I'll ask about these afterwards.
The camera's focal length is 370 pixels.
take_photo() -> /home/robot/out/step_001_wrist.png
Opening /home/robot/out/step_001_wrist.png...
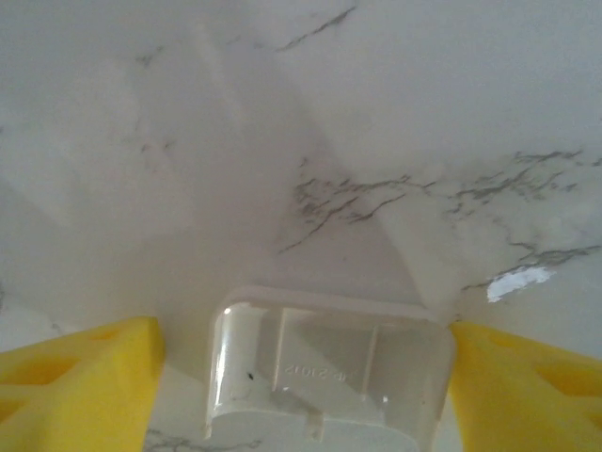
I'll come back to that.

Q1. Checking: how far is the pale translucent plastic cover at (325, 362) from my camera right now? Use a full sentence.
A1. The estimated depth of the pale translucent plastic cover at (325, 362) from the camera is 95 millimeters.

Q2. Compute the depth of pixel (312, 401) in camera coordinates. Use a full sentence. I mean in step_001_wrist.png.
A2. The z-distance from the camera to pixel (312, 401) is 97 millimeters.

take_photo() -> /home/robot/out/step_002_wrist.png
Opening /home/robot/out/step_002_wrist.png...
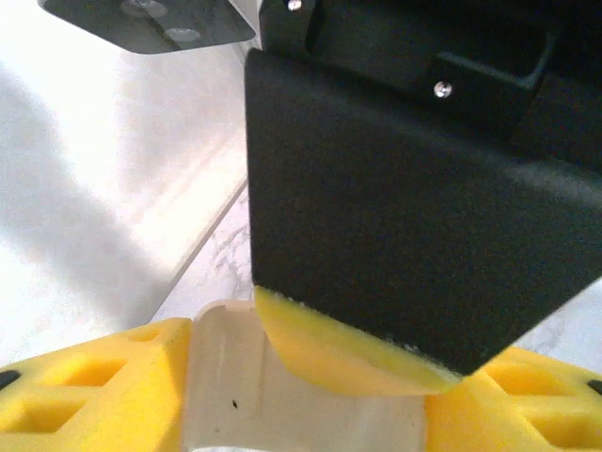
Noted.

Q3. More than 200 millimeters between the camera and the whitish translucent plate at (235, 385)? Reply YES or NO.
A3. NO

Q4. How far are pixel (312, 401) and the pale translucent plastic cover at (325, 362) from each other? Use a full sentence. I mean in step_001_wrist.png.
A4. From pixel (312, 401) to the pale translucent plastic cover at (325, 362) it is 12 millimeters.

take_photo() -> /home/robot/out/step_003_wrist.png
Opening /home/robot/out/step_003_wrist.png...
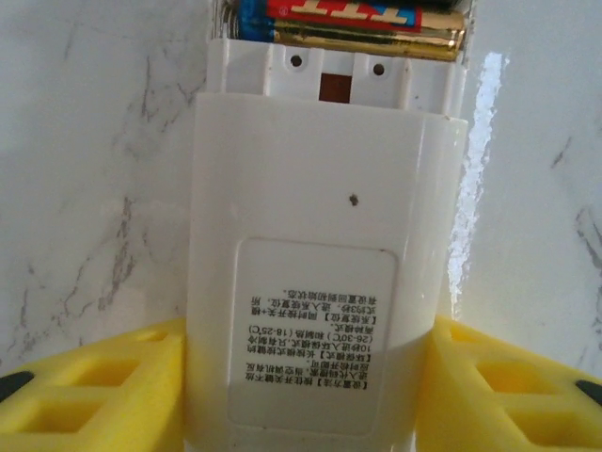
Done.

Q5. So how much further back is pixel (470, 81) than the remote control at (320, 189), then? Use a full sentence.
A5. Pixel (470, 81) is farther from the camera than the remote control at (320, 189) by 21 millimeters.

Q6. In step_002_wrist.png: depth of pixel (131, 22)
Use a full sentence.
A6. Pixel (131, 22) sits 91 millimeters from the camera.

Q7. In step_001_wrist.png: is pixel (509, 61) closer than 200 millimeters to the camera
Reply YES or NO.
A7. YES

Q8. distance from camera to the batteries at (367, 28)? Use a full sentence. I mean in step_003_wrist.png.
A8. The estimated depth of the batteries at (367, 28) from the camera is 64 millimeters.

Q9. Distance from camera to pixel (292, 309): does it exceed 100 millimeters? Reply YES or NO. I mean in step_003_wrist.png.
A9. NO

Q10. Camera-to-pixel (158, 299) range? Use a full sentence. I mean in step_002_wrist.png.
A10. In camera coordinates, pixel (158, 299) has a depth of 614 millimeters.

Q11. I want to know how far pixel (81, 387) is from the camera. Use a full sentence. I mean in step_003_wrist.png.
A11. The depth at pixel (81, 387) is 60 millimeters.

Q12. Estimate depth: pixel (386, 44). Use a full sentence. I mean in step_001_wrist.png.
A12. From where the picture was taken, pixel (386, 44) is about 80 millimeters away.

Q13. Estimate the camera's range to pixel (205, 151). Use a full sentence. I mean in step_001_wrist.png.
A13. The z-distance from the camera to pixel (205, 151) is 85 millimeters.

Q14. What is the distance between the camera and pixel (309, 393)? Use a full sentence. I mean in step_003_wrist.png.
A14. Pixel (309, 393) has a depth from the camera of 72 millimeters.

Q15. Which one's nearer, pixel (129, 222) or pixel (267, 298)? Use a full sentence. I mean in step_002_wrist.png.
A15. Checking pixel (129, 222) against pixel (267, 298), the one with less depth is pixel (267, 298).

